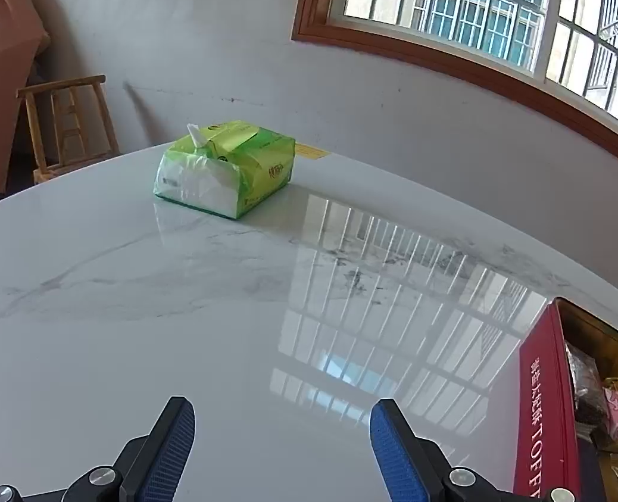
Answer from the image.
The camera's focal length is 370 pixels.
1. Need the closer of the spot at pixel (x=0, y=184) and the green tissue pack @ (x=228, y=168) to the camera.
green tissue pack @ (x=228, y=168)
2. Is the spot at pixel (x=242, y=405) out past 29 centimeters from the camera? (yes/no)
No
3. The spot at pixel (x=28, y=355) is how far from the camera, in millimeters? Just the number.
151
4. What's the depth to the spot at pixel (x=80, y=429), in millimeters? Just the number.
127
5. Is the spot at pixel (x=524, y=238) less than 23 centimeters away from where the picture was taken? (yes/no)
No
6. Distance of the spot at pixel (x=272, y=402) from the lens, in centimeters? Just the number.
16.7
